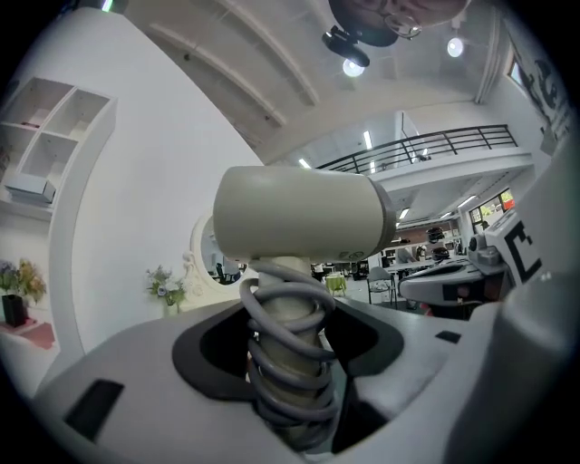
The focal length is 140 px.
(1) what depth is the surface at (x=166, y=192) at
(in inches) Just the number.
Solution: 26.0
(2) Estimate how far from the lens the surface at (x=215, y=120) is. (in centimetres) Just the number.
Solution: 101.6
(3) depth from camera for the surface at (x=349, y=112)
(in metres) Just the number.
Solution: 3.273
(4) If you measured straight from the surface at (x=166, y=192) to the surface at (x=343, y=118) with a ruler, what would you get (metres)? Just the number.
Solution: 4.988
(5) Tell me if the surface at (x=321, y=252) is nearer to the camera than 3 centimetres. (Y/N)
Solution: N
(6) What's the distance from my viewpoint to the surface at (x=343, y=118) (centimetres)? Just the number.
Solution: 341.7
